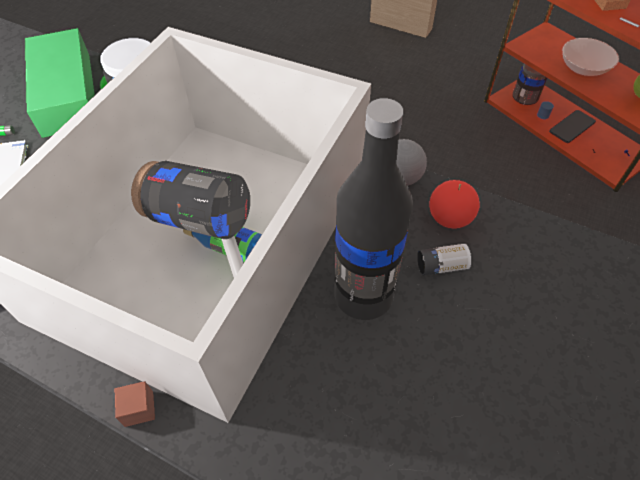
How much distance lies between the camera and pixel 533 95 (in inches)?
68.13

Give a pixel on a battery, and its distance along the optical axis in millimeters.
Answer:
[444,259], 677 millimeters

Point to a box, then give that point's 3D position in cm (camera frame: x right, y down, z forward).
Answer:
(57,79), at (-42.0, -25.7, 85.6)

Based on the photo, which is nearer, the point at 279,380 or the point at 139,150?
the point at 279,380

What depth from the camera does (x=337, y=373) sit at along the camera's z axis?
623 millimetres

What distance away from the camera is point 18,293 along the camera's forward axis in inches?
21.52

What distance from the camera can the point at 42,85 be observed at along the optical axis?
0.848 metres

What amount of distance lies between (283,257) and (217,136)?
1.163ft

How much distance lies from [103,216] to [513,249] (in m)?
0.557

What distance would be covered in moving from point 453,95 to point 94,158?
1.425m

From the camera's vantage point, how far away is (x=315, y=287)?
69.1 centimetres

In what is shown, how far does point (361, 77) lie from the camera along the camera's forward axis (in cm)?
188.6

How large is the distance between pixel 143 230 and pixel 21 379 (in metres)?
0.764

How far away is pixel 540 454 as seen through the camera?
569 millimetres

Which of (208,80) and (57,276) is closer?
(57,276)

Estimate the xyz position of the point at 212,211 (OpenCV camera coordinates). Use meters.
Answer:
(-0.121, -0.032, 0.603)

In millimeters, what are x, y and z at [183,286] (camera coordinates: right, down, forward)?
(-176, 60, 690)

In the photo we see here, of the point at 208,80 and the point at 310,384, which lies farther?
the point at 208,80

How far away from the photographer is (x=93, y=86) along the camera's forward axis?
930 millimetres
